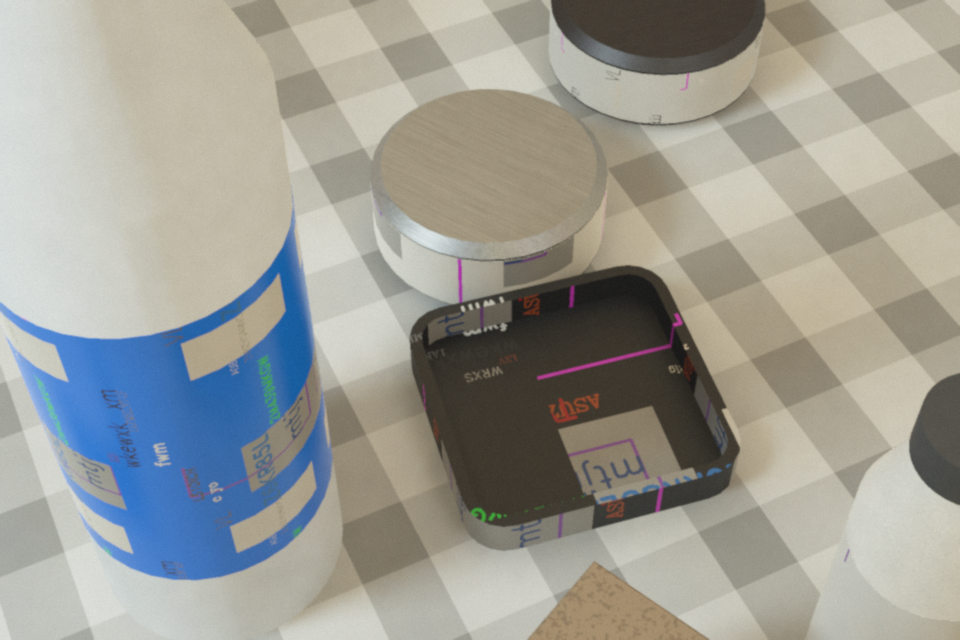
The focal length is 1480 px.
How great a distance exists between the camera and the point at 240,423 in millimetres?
369

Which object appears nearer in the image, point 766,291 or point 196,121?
point 196,121

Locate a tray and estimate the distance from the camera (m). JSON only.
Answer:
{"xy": [571, 407], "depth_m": 0.497}

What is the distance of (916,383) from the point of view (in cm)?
50.6

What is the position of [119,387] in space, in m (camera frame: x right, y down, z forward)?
(-0.084, 0.016, 0.345)

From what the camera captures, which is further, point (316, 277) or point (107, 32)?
point (316, 277)

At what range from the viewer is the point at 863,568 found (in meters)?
0.371

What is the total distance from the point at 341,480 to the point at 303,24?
0.757 ft

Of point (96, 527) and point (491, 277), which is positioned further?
point (491, 277)

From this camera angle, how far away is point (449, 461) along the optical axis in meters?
0.470

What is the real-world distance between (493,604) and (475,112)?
18.5 centimetres

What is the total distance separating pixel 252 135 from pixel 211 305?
0.137 ft

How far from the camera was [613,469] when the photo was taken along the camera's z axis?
48.2cm

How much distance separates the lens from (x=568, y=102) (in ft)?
1.955

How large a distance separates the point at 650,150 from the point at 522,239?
3.94 inches

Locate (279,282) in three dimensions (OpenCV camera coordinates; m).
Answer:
(-0.048, -0.009, 0.351)

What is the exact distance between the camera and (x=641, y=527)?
47.2 centimetres

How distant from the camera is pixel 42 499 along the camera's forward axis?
1.574 ft
